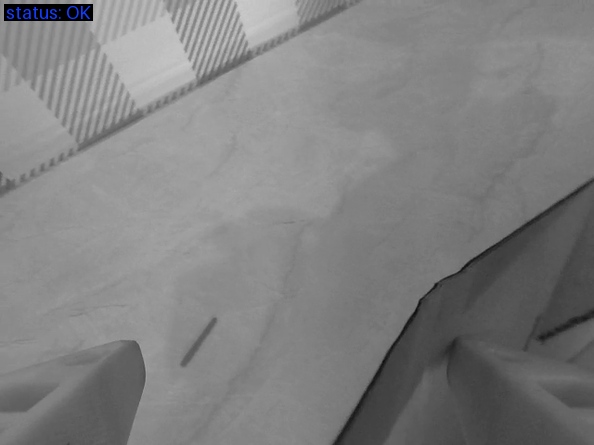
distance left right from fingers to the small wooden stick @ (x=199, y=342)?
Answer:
2.7 in to the left
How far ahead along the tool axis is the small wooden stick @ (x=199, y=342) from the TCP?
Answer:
5.1 in
